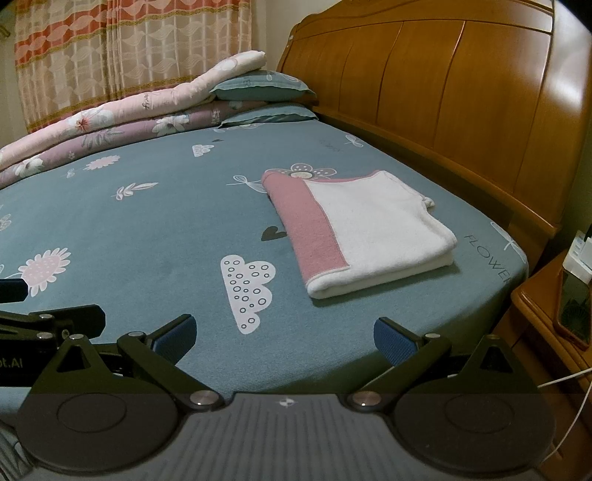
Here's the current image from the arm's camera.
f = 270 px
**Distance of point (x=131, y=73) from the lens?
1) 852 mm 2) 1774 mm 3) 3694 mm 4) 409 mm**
2)

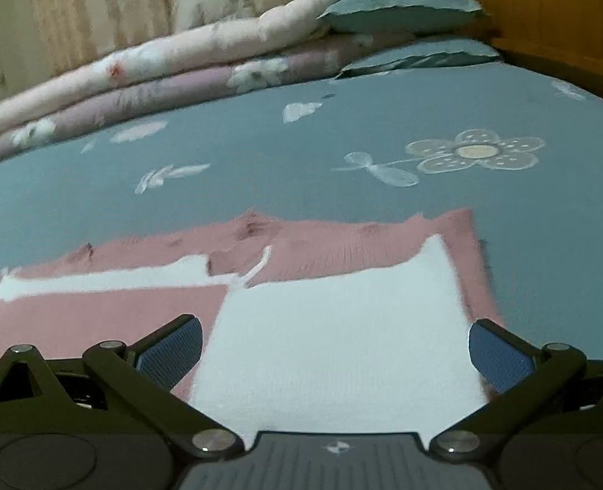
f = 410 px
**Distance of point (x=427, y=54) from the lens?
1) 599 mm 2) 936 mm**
2)

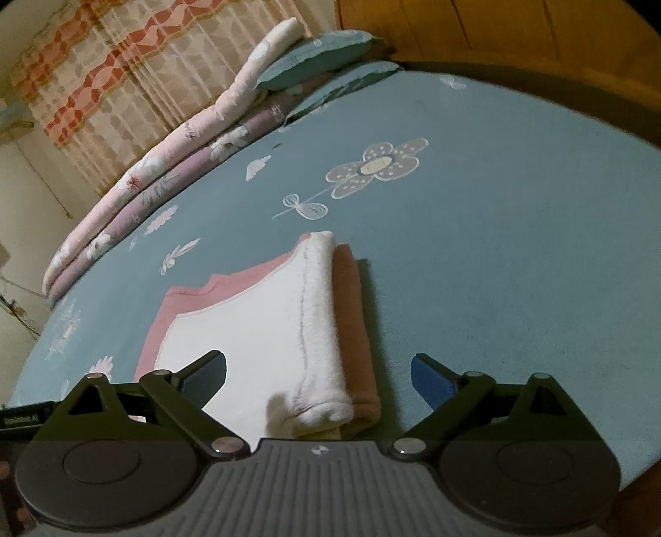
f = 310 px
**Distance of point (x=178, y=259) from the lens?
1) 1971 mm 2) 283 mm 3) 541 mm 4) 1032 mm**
3)

